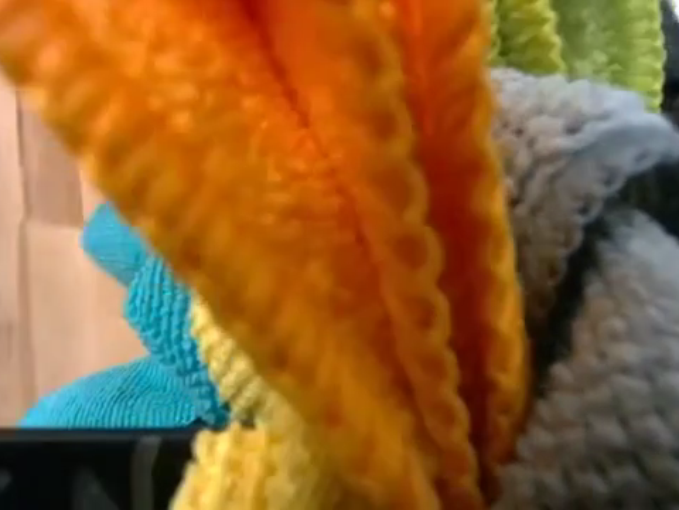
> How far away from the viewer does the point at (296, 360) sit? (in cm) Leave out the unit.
5.0
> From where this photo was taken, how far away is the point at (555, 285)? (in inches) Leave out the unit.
2.5
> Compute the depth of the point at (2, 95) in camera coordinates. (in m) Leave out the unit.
0.338
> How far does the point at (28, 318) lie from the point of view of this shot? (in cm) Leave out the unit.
27.0
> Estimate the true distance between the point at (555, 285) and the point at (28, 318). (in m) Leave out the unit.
0.304
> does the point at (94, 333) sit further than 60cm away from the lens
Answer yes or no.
no
